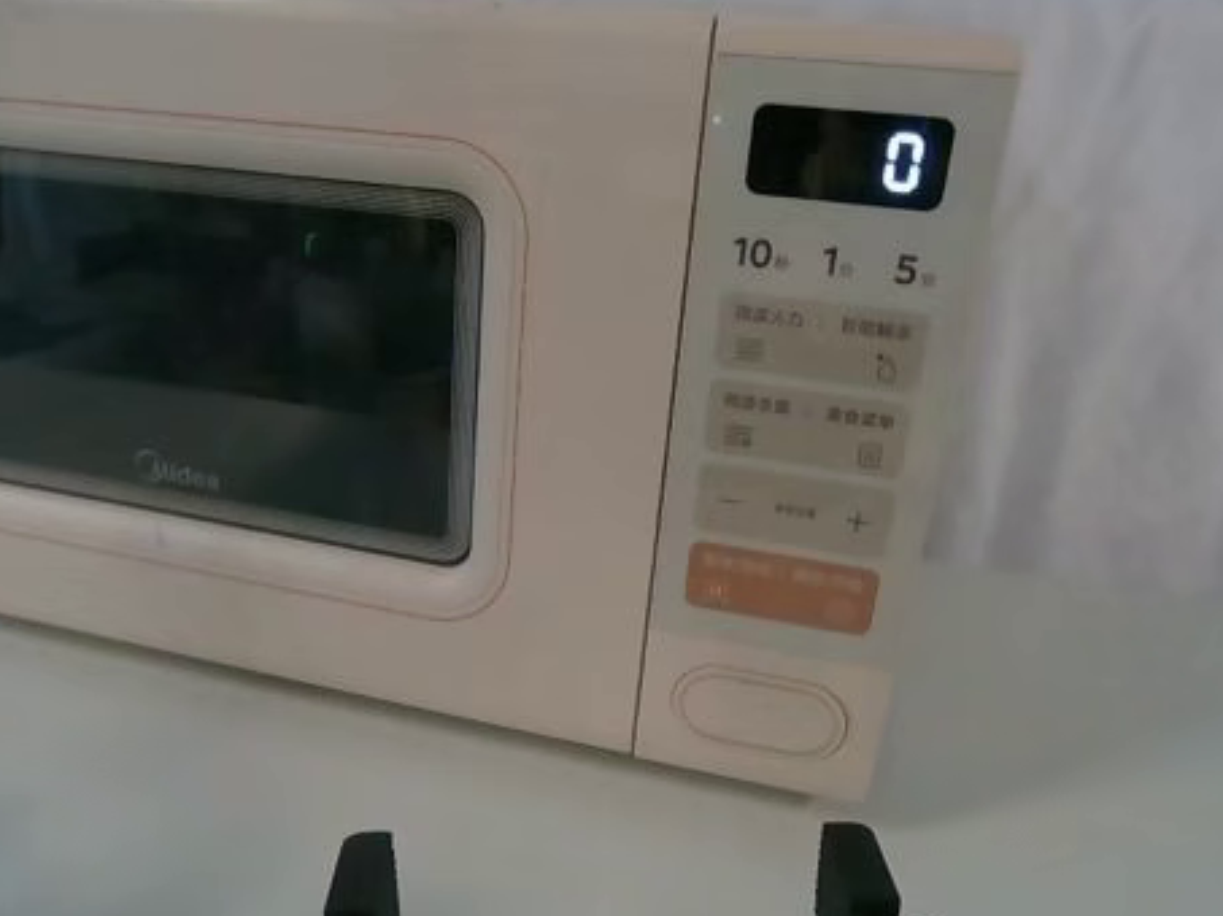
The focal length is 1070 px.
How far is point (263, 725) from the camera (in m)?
0.393
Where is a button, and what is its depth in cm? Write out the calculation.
Position in the image: (765, 714)
Opposite edges: (677, 699), (845, 727)
Size in the image = sqrt((845 - 677)^2 + (727 - 699)^2) = 170 px
Physical size: about 5.5 cm
Distance = focal length * physical size / size in the image = 1070 * 5.5 / 170 = 34.6 cm
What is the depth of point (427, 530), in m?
0.369
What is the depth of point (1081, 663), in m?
0.487
